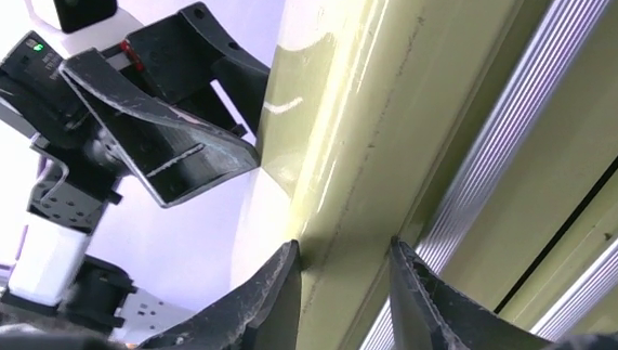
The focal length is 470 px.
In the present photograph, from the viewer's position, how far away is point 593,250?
0.163 metres

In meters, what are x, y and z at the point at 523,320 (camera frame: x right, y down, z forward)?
(0.089, 0.060, 0.183)

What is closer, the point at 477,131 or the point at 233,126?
the point at 477,131

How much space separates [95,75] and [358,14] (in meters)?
0.206

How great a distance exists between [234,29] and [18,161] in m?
0.431

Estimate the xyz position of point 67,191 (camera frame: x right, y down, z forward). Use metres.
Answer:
(-0.196, 0.014, 0.400)

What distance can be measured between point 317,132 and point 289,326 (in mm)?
56

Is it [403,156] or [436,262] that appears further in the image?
[436,262]

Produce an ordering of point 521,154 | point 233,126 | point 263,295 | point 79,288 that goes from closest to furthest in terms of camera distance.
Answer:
point 263,295 < point 521,154 < point 233,126 < point 79,288

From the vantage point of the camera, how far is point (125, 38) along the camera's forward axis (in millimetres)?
309

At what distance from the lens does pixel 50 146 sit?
37.8 cm

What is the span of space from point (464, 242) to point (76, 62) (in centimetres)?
23.2

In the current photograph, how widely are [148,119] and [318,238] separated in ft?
0.524

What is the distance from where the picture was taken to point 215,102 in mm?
345

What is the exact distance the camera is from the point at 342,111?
12.8cm

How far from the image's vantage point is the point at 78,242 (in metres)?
0.470

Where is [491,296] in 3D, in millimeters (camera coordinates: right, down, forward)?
(76, 50, 186)

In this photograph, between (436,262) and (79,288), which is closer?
(436,262)

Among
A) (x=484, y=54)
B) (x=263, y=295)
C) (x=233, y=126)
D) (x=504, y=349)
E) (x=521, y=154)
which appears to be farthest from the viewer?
(x=233, y=126)

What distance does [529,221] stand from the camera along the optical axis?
0.165 metres

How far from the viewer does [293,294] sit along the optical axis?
0.388ft

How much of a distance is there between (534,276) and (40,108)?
0.340 meters

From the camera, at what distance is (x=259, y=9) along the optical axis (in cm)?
77.3
